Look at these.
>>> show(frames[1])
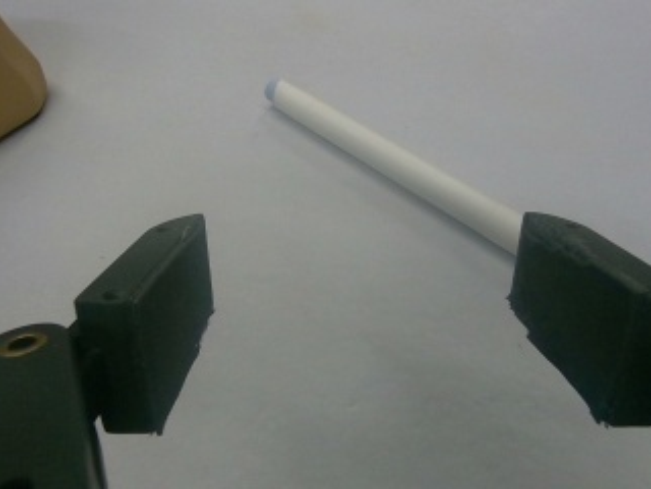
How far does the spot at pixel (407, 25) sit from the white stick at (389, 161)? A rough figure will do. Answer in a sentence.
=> The actual distance between the white stick at (389, 161) and the spot at pixel (407, 25) is close to 11cm.
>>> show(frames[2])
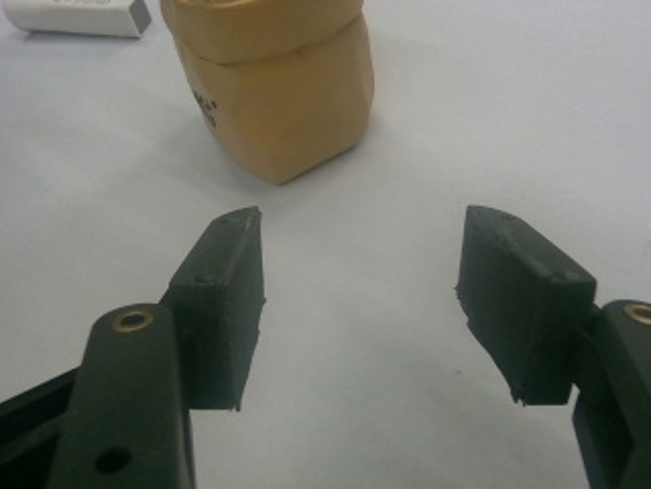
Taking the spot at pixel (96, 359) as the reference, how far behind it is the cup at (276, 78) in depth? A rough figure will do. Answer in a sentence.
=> Subtracting the depth of the spot at pixel (96, 359) from that of the cup at (276, 78) gives 8cm.
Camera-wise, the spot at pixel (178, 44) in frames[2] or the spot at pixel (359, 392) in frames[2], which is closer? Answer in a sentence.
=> Between the spot at pixel (178, 44) in frames[2] and the spot at pixel (359, 392) in frames[2], the one more in the foreground is the spot at pixel (359, 392) in frames[2].
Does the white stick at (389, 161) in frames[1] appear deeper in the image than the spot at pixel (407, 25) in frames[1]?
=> no
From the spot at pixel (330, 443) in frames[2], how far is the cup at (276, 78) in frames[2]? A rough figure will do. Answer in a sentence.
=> The cup at (276, 78) in frames[2] lies at a distance from the spot at pixel (330, 443) in frames[2] of about 11cm.
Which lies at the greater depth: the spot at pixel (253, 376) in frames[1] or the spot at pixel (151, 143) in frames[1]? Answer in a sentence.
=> Of the spot at pixel (253, 376) in frames[1] and the spot at pixel (151, 143) in frames[1], the one farther from the camera is the spot at pixel (151, 143) in frames[1].
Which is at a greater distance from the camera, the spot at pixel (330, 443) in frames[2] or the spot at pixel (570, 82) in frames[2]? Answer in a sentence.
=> Between the spot at pixel (570, 82) in frames[2] and the spot at pixel (330, 443) in frames[2], the one that lies farther from the camera is the spot at pixel (570, 82) in frames[2].
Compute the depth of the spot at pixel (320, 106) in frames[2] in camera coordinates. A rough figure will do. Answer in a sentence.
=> Seen from the camera, the spot at pixel (320, 106) in frames[2] lies at a depth of 16cm.
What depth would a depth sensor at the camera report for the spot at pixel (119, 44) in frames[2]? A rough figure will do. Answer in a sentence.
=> Looking through the camera, the spot at pixel (119, 44) in frames[2] is about 27cm away.
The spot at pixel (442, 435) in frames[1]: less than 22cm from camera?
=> yes
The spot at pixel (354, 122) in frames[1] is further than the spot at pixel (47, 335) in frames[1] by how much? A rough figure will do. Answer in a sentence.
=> How much farther the spot at pixel (354, 122) in frames[1] is than the spot at pixel (47, 335) in frames[1] from the camera: 12cm.
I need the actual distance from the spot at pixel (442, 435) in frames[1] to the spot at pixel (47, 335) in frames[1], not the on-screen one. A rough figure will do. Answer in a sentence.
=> From the spot at pixel (442, 435) in frames[1] to the spot at pixel (47, 335) in frames[1] it is 10cm.
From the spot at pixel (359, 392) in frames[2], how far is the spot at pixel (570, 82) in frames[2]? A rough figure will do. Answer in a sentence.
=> Between the spot at pixel (359, 392) in frames[2] and the spot at pixel (570, 82) in frames[2], the distance is 17cm.
